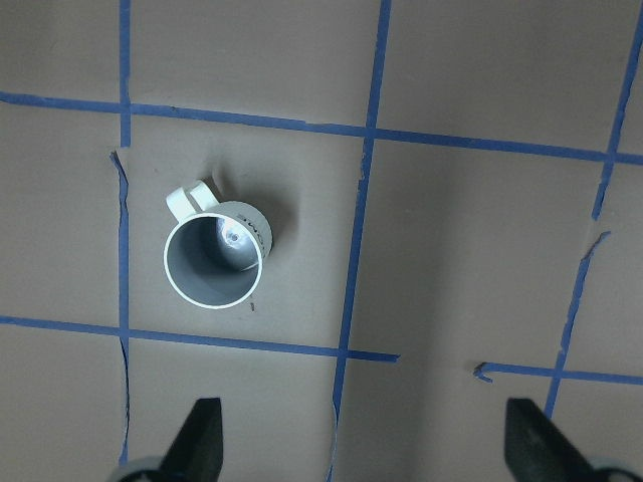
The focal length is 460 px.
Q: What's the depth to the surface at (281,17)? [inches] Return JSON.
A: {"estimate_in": 17.1}
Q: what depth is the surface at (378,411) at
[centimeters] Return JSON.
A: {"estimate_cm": 52.9}
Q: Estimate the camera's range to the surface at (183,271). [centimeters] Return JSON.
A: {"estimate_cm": 42.8}
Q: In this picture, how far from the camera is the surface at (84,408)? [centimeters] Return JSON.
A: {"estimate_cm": 53.0}
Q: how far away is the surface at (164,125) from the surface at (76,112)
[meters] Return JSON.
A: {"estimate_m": 0.086}
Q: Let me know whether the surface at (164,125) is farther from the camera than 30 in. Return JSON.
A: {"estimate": false}
